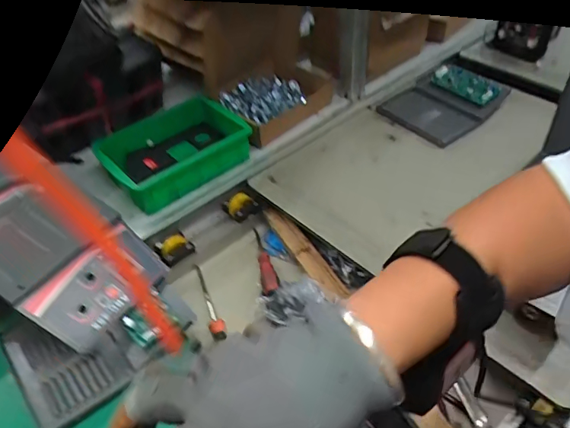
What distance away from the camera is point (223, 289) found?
828 mm

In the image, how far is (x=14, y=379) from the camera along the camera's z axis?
61.1 centimetres

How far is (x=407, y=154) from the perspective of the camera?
105.4 centimetres

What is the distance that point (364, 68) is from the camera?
1.034 meters

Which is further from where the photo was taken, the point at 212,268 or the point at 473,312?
the point at 212,268

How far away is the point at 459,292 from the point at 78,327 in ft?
1.664

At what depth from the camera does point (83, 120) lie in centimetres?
88.1

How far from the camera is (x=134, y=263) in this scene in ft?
2.234

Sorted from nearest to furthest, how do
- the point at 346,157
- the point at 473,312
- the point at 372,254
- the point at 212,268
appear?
the point at 473,312, the point at 372,254, the point at 212,268, the point at 346,157

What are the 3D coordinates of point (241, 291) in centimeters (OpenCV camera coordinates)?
(-7.2, 12.8, 81.3)

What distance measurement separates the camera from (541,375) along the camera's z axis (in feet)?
2.004

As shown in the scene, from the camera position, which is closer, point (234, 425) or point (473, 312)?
point (234, 425)

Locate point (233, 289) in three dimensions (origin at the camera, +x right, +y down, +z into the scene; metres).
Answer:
(-0.087, 0.125, 0.824)

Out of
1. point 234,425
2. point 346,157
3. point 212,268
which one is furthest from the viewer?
point 346,157

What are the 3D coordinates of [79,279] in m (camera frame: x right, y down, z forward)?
(-0.268, 0.085, 0.643)

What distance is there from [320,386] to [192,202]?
69.7cm

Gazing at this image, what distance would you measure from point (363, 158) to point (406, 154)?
111mm

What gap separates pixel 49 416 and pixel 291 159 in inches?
23.64

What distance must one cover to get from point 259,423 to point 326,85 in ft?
2.843

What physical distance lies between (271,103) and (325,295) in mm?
435

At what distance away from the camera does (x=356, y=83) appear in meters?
1.010

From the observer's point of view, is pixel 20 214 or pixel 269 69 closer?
pixel 20 214

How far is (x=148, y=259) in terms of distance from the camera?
69.4cm
